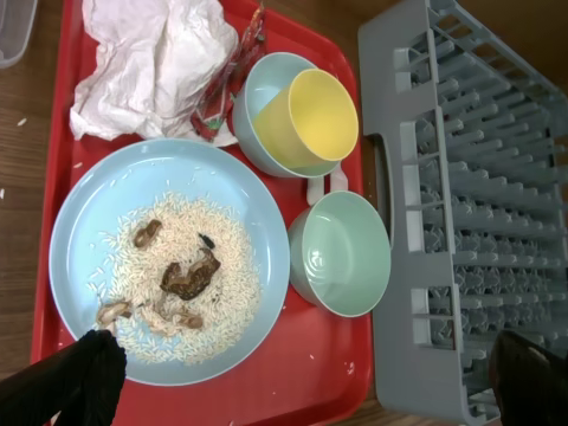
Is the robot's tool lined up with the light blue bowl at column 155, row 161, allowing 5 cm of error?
No
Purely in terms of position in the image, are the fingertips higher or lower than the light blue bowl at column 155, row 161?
Lower
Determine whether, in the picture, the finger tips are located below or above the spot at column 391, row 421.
Above
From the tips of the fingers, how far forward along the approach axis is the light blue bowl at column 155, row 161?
217 mm
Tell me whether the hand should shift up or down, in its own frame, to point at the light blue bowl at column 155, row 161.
Down
